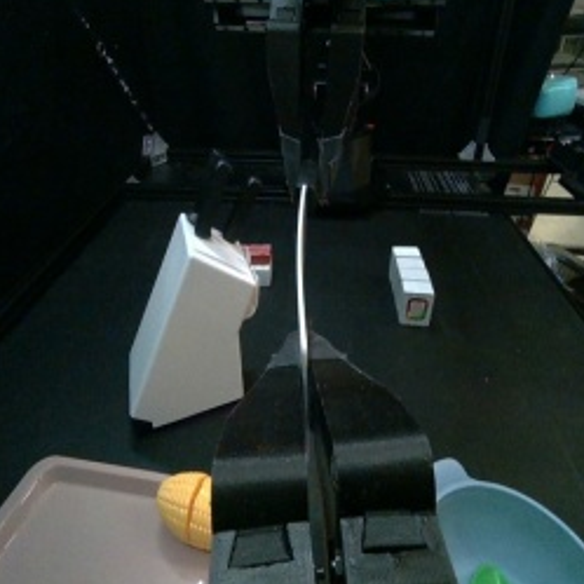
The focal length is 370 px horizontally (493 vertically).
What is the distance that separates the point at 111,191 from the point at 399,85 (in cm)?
55.9

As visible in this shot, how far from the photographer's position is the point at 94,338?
0.386 meters

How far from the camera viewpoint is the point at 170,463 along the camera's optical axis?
0.288 metres

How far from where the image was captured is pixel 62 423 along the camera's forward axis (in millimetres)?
315

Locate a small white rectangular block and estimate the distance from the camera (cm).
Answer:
(411, 280), 38.7 cm

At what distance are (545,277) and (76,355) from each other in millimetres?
535

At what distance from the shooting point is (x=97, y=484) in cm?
27.7

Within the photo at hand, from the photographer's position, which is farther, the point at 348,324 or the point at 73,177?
the point at 73,177

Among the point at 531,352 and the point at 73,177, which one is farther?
the point at 73,177

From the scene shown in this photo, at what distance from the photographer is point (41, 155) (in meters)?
0.487

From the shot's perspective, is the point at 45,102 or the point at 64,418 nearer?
the point at 64,418

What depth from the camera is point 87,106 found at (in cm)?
57.9

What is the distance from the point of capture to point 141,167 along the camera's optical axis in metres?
0.733

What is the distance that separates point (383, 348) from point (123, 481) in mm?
246

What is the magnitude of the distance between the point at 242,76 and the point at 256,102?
4.7 cm

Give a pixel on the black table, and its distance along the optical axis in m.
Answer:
(460,369), 0.346 m

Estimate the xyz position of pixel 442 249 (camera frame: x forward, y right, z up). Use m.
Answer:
(0.492, 0.202, 0.043)

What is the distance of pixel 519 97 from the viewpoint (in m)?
0.677

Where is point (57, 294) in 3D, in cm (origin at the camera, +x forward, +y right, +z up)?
(44.1, -28.3, -0.2)
